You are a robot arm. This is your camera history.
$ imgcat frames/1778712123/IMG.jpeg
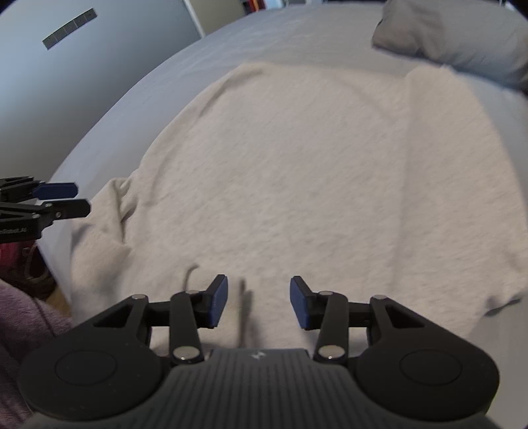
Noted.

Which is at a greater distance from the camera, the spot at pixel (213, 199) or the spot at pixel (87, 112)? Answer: The spot at pixel (87, 112).
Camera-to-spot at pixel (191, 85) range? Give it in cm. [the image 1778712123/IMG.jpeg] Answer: 52.2 cm.
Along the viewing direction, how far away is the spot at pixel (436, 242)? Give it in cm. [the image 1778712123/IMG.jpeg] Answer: 17.9 cm.
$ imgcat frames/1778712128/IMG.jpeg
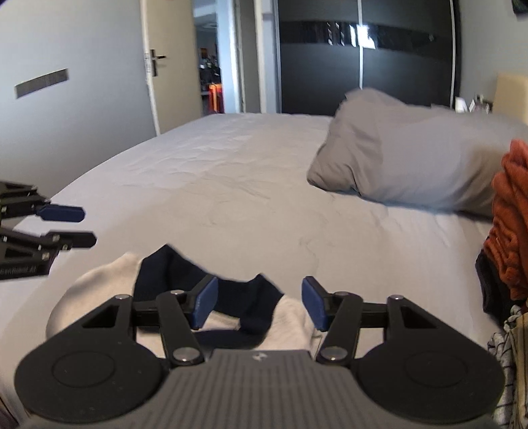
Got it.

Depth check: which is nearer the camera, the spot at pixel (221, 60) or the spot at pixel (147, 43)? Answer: The spot at pixel (147, 43).
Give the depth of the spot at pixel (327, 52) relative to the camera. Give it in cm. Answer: 184.9 cm.
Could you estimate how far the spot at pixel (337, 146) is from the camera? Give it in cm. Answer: 65.9 cm.
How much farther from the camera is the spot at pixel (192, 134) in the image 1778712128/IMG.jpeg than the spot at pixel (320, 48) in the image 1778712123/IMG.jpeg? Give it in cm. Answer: 68.1 cm.
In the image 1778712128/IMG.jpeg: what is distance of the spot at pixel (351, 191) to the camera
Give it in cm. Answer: 59.0 cm.
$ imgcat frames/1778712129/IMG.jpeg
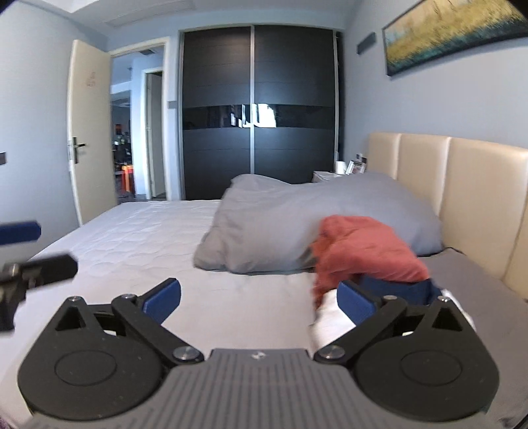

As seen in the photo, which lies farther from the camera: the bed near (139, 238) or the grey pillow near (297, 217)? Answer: The bed.
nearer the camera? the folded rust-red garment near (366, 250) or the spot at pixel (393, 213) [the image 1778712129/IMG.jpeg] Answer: The folded rust-red garment near (366, 250).
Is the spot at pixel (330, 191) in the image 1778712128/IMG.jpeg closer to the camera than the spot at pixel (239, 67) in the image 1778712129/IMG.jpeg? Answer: Yes.
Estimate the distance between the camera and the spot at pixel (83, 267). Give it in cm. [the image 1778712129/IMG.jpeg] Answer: 78.9 cm.
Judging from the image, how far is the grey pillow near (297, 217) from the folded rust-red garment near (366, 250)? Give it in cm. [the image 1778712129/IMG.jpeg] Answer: 41.9 cm.
